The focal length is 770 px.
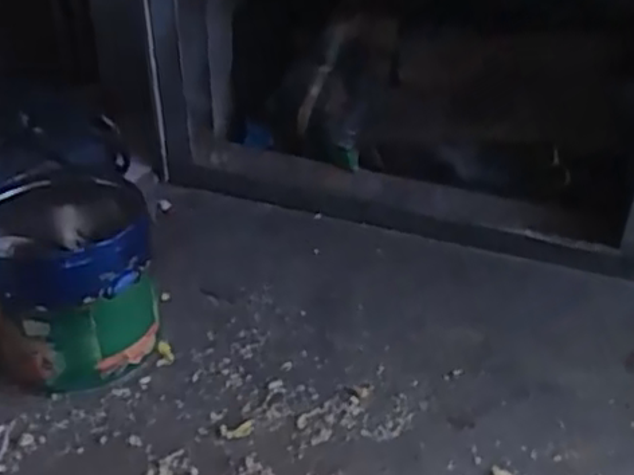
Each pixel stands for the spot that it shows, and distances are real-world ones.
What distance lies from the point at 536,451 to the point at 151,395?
35.1 cm

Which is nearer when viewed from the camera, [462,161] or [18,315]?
[18,315]

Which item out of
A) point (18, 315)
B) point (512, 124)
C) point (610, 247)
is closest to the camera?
point (18, 315)

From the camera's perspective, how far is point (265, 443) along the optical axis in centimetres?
68.8

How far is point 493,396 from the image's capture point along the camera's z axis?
72.8 cm

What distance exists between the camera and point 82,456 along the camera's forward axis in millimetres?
687

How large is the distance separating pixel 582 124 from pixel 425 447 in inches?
17.97

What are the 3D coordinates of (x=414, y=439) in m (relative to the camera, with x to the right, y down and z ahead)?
(0.088, 0.180, 0.690)

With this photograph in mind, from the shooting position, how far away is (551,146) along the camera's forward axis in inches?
36.45

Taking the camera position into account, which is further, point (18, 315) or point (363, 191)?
point (363, 191)

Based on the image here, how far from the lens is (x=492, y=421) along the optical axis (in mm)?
700

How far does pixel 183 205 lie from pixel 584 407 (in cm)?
51.9

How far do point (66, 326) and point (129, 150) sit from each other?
29.1 cm

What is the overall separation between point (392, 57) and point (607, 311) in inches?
15.85

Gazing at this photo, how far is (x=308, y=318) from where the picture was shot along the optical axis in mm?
811

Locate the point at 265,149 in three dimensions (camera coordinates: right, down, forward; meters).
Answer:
(-0.062, -0.111, 0.984)

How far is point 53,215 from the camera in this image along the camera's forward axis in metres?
0.792

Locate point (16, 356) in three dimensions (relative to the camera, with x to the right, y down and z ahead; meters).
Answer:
(-0.256, 0.102, 0.717)

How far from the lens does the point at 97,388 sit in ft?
2.408

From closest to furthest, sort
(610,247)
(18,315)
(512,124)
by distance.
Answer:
(18,315), (610,247), (512,124)

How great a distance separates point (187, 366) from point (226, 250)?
6.57 inches

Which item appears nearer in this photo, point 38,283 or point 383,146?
point 38,283

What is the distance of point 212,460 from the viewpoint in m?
0.675
